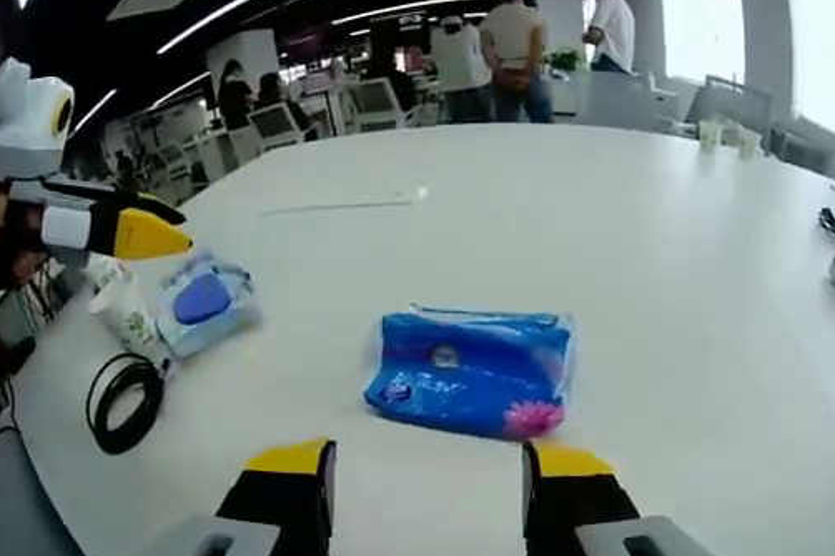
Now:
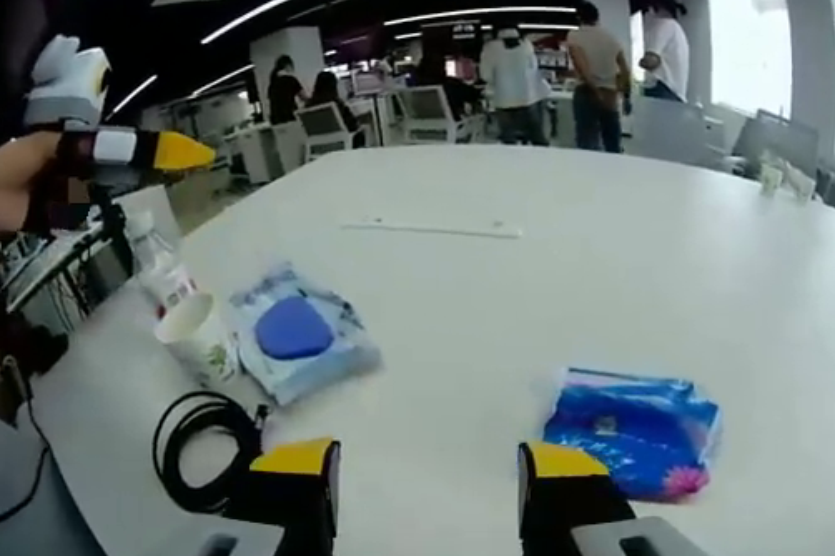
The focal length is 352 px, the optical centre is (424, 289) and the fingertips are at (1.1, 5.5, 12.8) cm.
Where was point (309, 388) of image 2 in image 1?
[203, 343]
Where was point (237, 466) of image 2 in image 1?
[141, 409]
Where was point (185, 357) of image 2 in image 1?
[112, 324]
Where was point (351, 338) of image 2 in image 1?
[242, 300]
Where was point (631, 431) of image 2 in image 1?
[475, 364]
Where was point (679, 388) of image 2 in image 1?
[544, 322]
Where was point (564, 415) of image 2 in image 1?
[398, 348]
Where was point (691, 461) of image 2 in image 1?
[545, 396]
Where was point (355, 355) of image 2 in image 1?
[238, 313]
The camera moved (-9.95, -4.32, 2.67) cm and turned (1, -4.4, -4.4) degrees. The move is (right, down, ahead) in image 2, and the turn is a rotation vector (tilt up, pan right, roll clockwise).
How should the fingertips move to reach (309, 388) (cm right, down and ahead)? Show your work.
In image 1: (203, 343)
Lens distortion: too large to triangulate
Depth by eye ≈ 28.8 cm
Right of the camera ≈ -10.2 cm
Down from the camera ≈ 8.7 cm
From the fingertips = (right, down, depth) − fingertips = (-10.2, 8.7, 28.8) − (1.1, 5.5, 12.8) = (-11.3, 3.2, 16.0) cm
Between the fingers? no
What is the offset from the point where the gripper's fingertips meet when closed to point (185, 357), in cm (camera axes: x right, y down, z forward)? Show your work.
In image 1: (112, 324)
Lens distortion: too large to triangulate
Depth by eye ≈ 25.5 cm
Right of the camera ≈ -21.2 cm
Down from the camera ≈ 6.0 cm
From the fingertips = (right, down, depth) − fingertips = (-21.2, 6.0, 25.5) − (1.1, 5.5, 12.8) = (-22.3, 0.5, 12.7) cm
Between the fingers? no
